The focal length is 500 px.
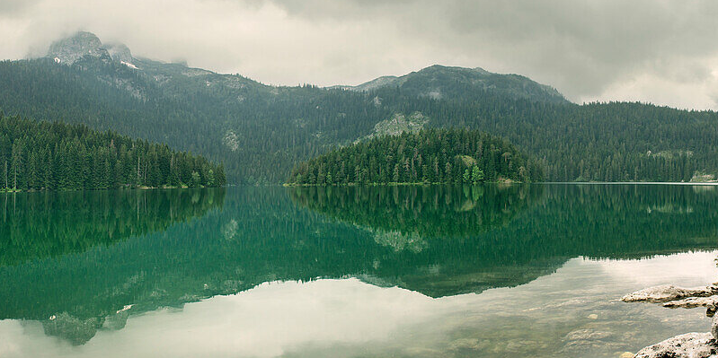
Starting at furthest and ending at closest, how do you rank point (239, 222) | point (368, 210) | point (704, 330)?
point (368, 210)
point (239, 222)
point (704, 330)

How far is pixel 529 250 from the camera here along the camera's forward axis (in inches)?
1374

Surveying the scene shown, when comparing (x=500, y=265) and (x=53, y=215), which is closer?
(x=500, y=265)

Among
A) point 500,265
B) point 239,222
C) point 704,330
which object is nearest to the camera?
point 704,330

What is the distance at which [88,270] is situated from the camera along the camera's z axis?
99.4 feet

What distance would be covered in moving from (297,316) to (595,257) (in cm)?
2166

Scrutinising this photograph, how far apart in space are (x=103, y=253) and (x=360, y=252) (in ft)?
57.5

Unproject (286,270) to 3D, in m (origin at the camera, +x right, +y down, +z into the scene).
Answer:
(-4.22, 5.45, 30.34)

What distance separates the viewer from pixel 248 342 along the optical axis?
17.3m

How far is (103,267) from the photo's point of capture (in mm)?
31073

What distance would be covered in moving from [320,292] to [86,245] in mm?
24159

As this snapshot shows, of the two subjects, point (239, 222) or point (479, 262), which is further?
point (239, 222)

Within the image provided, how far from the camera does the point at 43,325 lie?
19.6 metres

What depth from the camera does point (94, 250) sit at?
37.4 m

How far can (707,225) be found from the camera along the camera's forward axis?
159ft

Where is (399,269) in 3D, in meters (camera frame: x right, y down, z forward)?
(2.48, 5.41, 29.71)

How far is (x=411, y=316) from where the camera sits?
19.8 m

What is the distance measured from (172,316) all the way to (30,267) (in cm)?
1549

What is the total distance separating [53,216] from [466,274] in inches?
2296

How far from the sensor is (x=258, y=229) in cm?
5295

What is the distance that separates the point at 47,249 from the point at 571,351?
120 feet

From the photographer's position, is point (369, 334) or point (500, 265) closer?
point (369, 334)

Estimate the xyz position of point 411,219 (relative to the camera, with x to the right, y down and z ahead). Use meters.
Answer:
(6.46, 4.93, 60.32)
